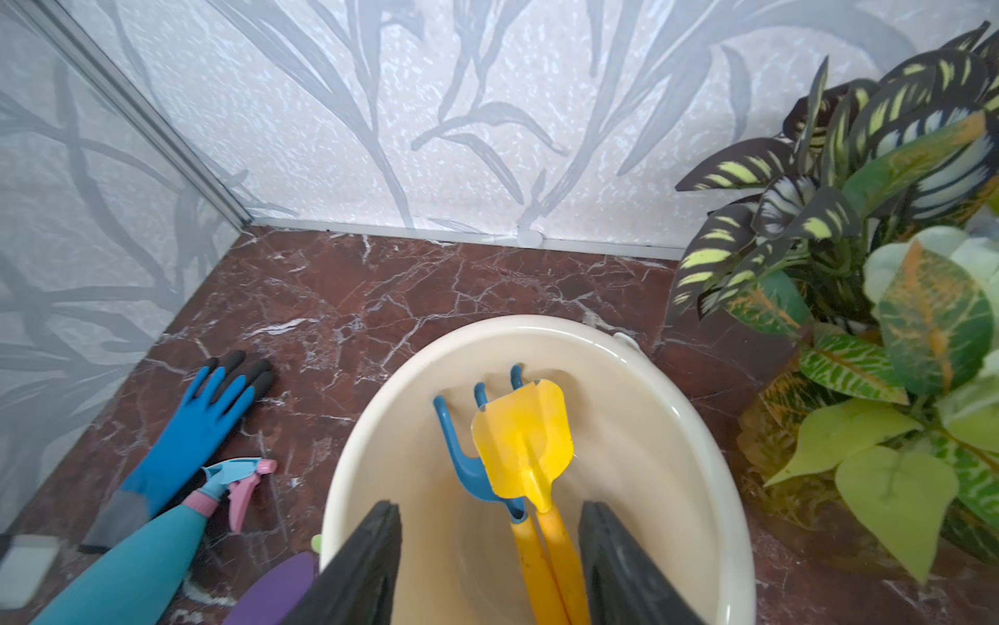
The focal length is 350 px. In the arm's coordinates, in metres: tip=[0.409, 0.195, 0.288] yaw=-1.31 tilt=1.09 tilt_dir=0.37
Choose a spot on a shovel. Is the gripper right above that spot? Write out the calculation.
Shovel: at (521, 438)
Where the gripper would land: (547, 557)
Gap right in the picture ~ -0.009 m
Gap up in the picture ~ 0.067 m
Picture right, in the arm's axes = (cos(yaw), sin(yaw)) = (cos(-1.31), sin(-1.31)) = (0.258, -0.966)
Picture up, in the arm's axes = (-sin(yaw), cos(yaw)) = (0.966, 0.258)
Move = gap right * picture right + gap up * picture up = -0.009 * (0.258, -0.966) + 0.067 * (0.966, 0.258) = (0.062, 0.026) m
Target = tip + move = (0.409, 0.195) + (0.062, 0.026) = (0.471, 0.221) m
Distance to move = sqrt(0.062**2 + 0.026**2) = 0.067 m
Lined up (within 0.02 m)? 0.067 >= 0.02, so no
